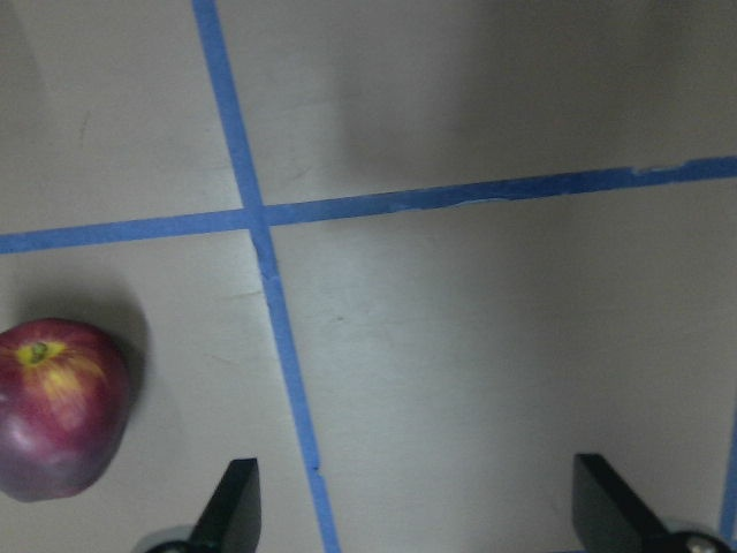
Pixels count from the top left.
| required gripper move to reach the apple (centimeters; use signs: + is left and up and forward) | (+15, +0, +7) |
